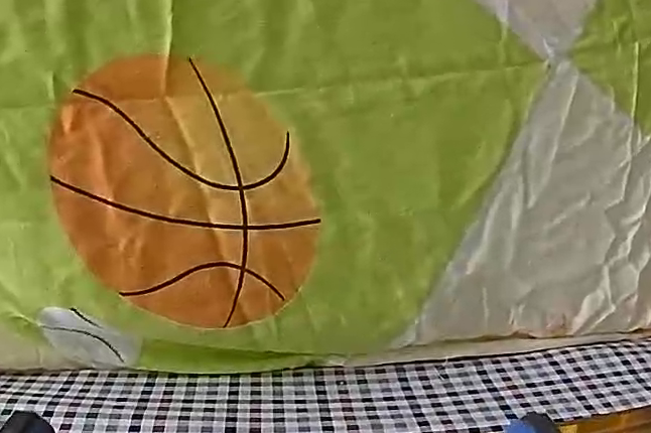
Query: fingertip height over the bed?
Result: 123 mm.
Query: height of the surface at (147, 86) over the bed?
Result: 192 mm.
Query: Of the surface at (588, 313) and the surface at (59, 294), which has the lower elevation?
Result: The surface at (588, 313).
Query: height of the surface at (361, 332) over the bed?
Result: 35 mm.
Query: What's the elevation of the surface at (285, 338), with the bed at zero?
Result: 34 mm.
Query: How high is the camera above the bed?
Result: 193 mm.
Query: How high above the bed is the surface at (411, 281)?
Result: 69 mm.
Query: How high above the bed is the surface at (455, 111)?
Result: 175 mm.
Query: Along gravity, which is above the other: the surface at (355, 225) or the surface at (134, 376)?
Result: The surface at (355, 225).
